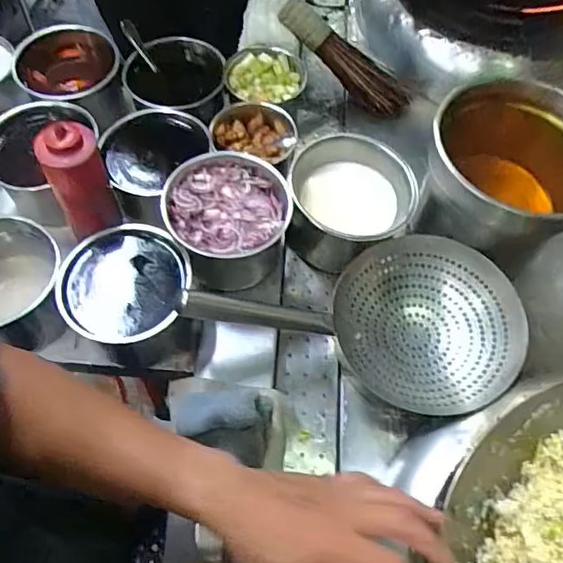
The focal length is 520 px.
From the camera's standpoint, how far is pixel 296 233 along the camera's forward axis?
782 mm

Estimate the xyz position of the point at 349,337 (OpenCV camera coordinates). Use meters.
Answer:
(0.090, 0.074, 0.697)

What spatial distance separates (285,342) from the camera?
2.406 ft

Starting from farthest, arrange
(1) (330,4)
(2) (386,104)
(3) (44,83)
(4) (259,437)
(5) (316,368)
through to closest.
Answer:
(1) (330,4) > (2) (386,104) > (3) (44,83) > (5) (316,368) > (4) (259,437)

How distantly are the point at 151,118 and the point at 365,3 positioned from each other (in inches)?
22.67

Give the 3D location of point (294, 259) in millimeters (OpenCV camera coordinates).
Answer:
(20, -34, 806)

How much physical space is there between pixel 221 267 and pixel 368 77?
479mm

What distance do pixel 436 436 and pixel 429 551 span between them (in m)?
0.296

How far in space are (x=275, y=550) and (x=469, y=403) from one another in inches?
14.96

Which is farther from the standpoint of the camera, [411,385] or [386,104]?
[386,104]

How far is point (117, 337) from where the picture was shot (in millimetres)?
600

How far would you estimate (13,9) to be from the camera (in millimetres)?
2363

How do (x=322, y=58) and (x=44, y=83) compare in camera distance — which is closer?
(x=44, y=83)

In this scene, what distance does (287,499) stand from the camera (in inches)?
14.85

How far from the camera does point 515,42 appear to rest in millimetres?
927

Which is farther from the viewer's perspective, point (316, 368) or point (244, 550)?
point (316, 368)

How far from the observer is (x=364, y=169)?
2.581 feet

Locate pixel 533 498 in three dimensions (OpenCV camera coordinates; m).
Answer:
(0.250, 0.215, 0.522)

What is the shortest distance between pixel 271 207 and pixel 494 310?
0.329m

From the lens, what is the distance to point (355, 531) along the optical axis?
1.198 feet

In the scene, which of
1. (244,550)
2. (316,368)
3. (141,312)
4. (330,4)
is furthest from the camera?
(330,4)

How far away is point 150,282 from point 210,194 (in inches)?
5.61

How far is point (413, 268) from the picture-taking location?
2.454ft
